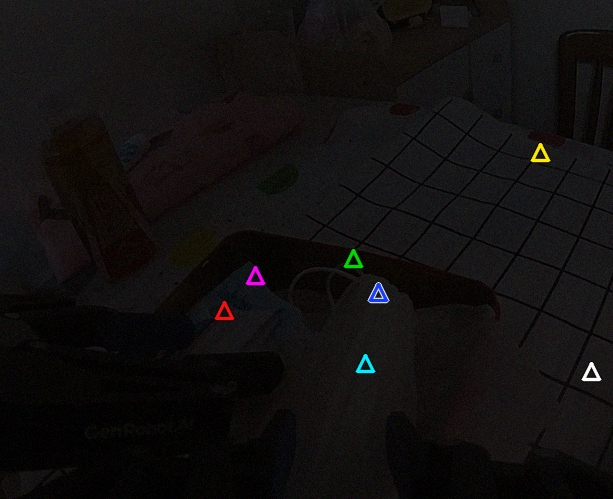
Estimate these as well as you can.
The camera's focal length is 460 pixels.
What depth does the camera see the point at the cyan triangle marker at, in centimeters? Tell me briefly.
About 15.3 centimetres.

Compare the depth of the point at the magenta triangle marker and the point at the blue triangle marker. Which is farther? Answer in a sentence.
The point at the magenta triangle marker is deeper.

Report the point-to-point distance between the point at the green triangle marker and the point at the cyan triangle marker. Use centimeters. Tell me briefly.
approx 12.0 centimetres

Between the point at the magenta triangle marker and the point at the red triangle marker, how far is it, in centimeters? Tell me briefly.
Somewhere around 2.8 centimetres.

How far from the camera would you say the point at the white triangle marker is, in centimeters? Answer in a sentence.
The camera is 23.1 centimetres from the point at the white triangle marker.

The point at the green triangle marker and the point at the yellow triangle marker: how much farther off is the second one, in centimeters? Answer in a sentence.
The point at the yellow triangle marker is farther by 15.5 centimetres.

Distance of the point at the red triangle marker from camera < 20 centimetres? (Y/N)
N

